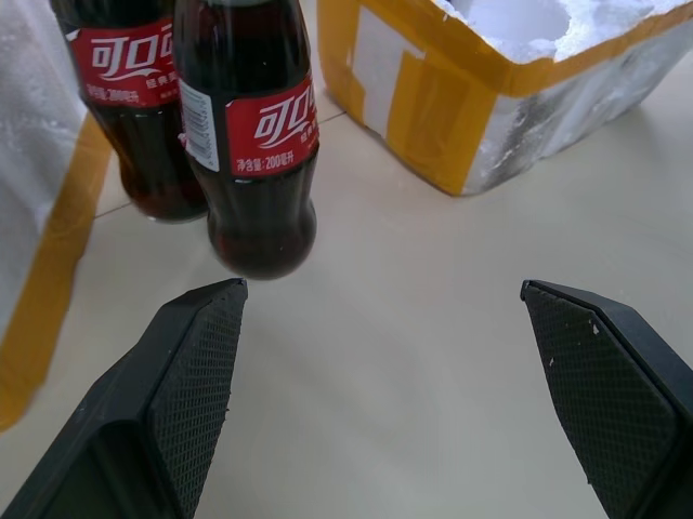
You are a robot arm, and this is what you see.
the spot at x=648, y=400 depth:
6.2 cm
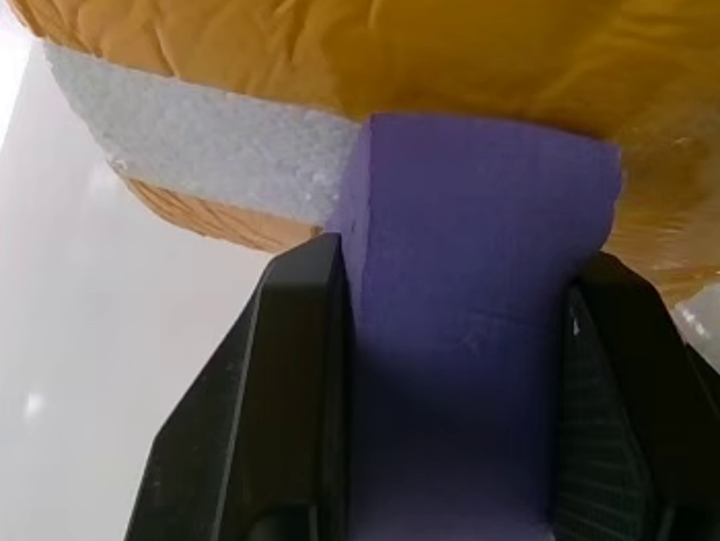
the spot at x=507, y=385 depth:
8.1 cm
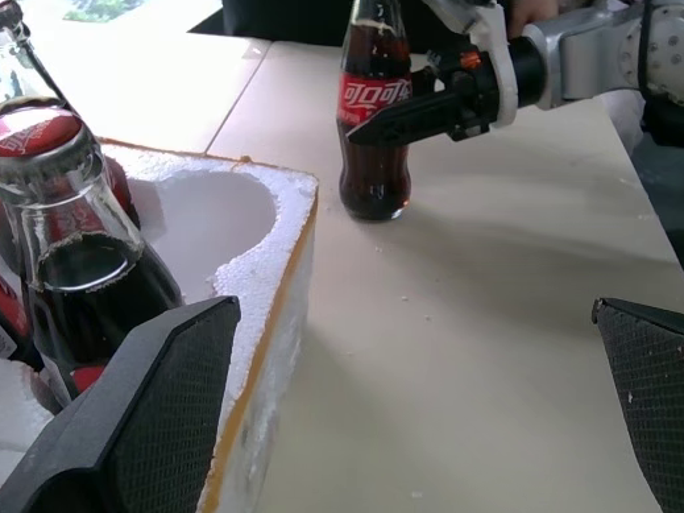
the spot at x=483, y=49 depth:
32.4 cm
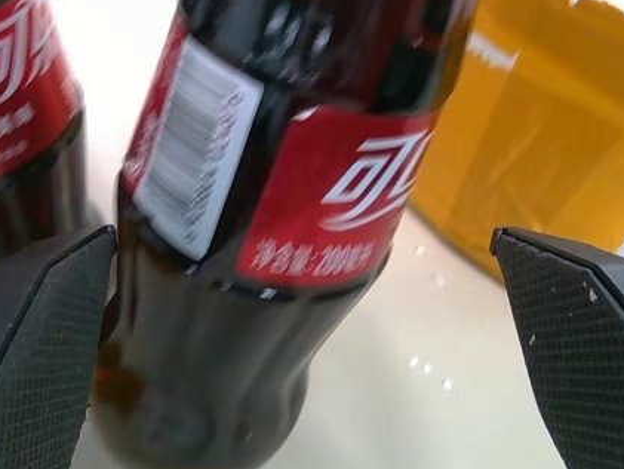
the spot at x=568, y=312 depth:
8.5 cm
